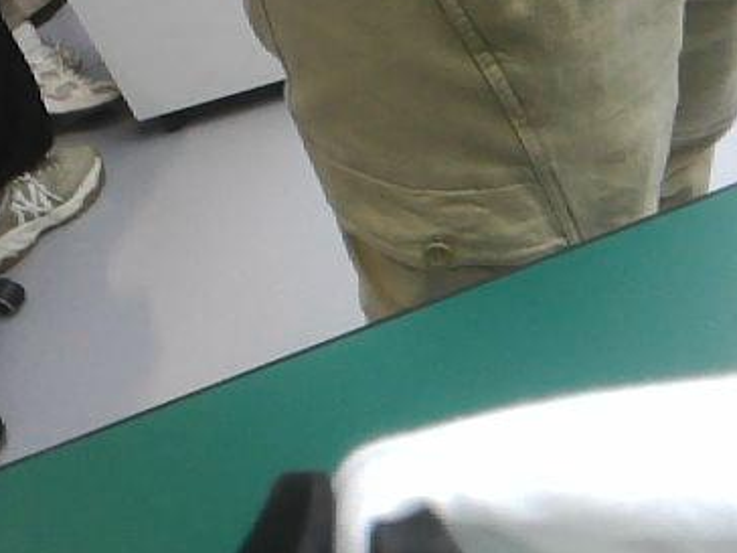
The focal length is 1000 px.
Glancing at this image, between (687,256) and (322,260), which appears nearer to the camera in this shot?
(687,256)

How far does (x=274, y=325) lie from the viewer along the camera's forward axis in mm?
1637

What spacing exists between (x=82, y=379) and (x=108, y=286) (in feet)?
0.698

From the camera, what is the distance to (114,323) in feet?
5.735

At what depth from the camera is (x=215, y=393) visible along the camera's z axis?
14.68 inches

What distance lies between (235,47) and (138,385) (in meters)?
0.723

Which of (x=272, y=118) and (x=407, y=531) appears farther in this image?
(x=272, y=118)

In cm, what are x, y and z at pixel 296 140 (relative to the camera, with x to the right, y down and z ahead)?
(-14.1, -26.6, 195.4)

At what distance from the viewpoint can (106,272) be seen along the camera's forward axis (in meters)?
1.850

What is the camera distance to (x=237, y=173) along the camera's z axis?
6.363ft

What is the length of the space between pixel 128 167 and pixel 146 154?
4.5 centimetres

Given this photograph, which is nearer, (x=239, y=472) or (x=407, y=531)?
(x=407, y=531)

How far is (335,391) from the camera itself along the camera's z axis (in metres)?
0.358

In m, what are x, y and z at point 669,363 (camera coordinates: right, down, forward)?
(0.098, 0.028, 0.330)

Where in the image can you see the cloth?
(713, 535)

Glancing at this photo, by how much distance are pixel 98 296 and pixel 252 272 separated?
0.982ft

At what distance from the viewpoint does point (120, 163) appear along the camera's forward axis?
2074 mm

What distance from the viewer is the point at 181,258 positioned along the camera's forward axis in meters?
1.815
